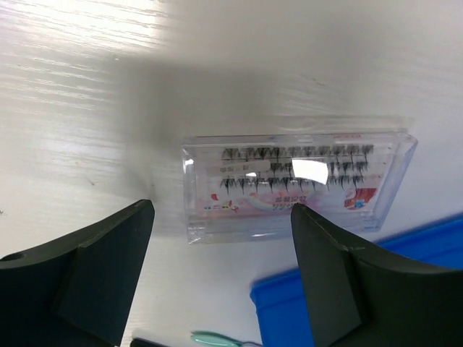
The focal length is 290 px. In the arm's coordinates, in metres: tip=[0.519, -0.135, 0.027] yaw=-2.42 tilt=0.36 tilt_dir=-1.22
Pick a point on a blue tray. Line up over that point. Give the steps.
Blue tray: pixel (435, 243)
Going straight down, the gripper lands at: (218, 197)
Offset right in the picture ~ 0.136 m
Offset up in the picture ~ -0.037 m
Picture right, in the arm's axes = (cos(yaw), sin(yaw)) = (cos(-2.42), sin(-2.42)) = (-0.751, -0.661)
Picture up, in the arm's axes = (-sin(yaw), cos(yaw)) = (0.661, -0.751)
Move = offset right * picture right + offset up * picture up = 0.136 * (-0.751, -0.661) + (-0.037) * (0.661, -0.751) = (-0.127, -0.062) m
Target = tip + move = (0.519, -0.135) + (-0.127, -0.062) = (0.392, -0.197) m
Distance to move = sqrt((-0.127)**2 + (-0.062)**2) = 0.141 m
Lined up before the move (within 0.02 m)? 0.141 >= 0.02, so no
